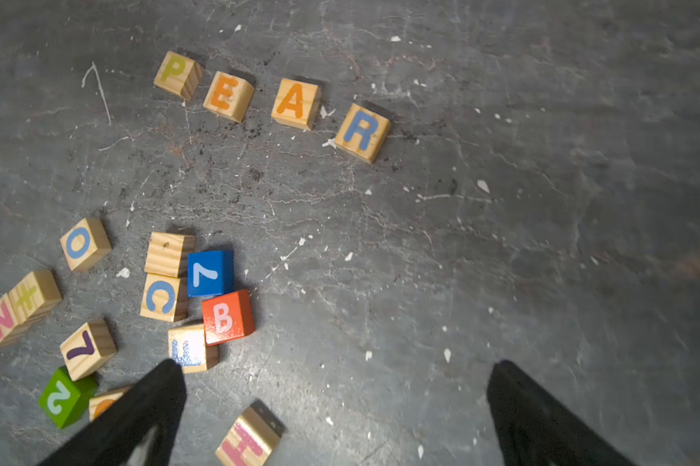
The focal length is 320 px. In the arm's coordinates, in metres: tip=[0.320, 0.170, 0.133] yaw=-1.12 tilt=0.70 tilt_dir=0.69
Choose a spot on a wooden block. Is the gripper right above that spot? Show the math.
Wooden block: pixel (86, 245)
Where the gripper would land: (379, 314)
Offset right in the picture ≈ -0.233 m
Offset up in the picture ≈ 0.044 m
Picture right, in the arm's axes = (cos(yaw), sin(yaw)) = (cos(-1.12), sin(-1.12)) = (0.436, -0.900)
Picture up, in the arm's axes = (-sin(yaw), cos(yaw)) = (0.900, 0.436)
Move = offset right · picture right + offset up · picture up = -0.233 · (0.436, -0.900) + 0.044 · (0.900, 0.436) = (-0.062, 0.229) m
New position = tip + move = (0.320, 0.170) + (-0.062, 0.229) = (0.258, 0.399) m
Distance to move = √((-0.062)² + 0.229²) = 0.237 m
Lined up (within 0.02 m)? 0.237 ≥ 0.02, so no
